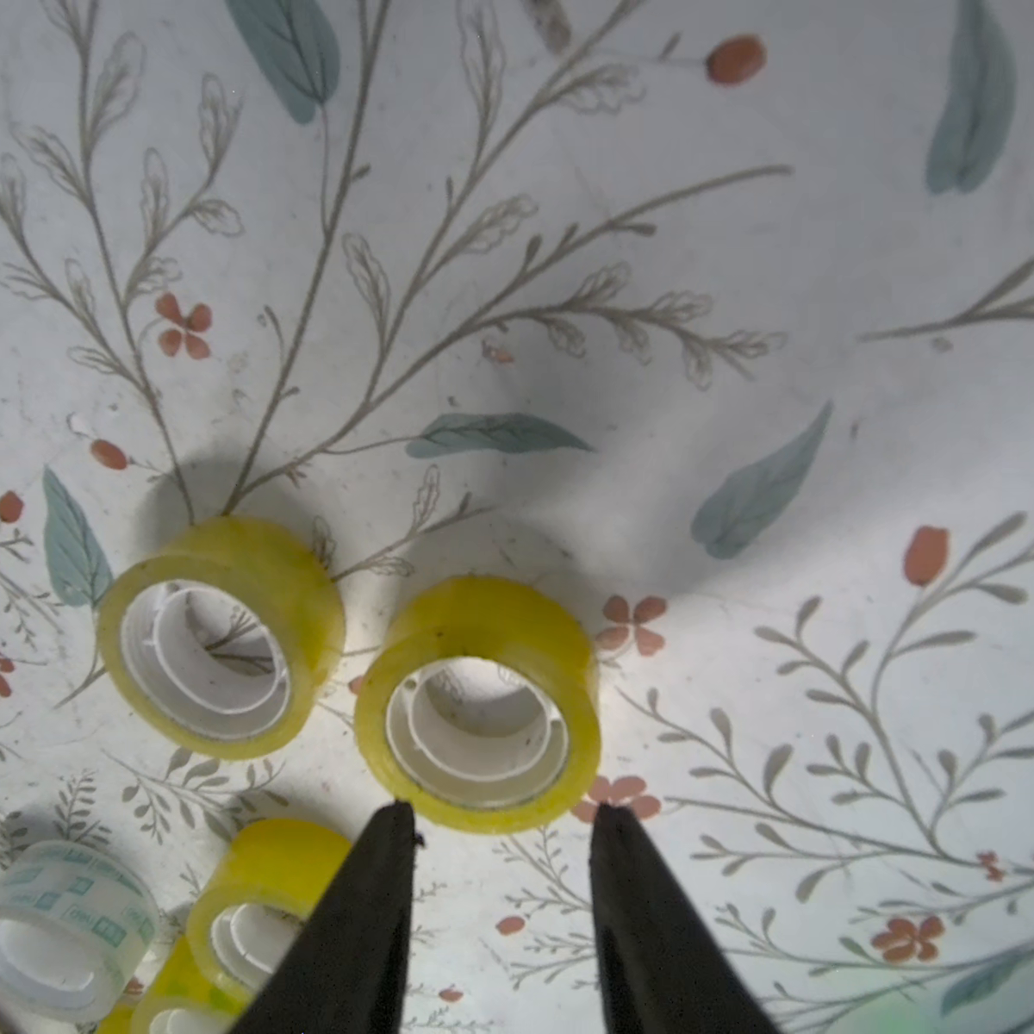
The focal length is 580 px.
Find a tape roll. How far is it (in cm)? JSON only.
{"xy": [478, 734], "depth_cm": 13.4}
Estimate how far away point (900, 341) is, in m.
0.095
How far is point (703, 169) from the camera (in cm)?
9.0
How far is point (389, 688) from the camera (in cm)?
11.1
